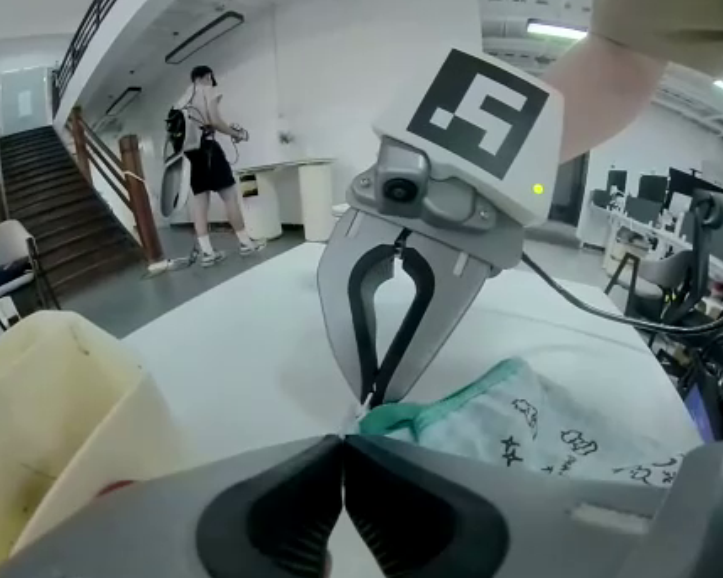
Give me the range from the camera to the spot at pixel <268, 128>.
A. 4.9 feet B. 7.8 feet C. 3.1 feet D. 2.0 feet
B.
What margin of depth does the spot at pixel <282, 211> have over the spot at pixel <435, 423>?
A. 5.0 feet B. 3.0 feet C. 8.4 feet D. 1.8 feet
C.
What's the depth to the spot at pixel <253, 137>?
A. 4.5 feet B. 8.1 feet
B.
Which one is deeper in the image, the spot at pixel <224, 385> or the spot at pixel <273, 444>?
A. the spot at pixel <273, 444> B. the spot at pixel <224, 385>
B.
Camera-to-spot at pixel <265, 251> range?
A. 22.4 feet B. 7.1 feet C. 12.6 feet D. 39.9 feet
B.
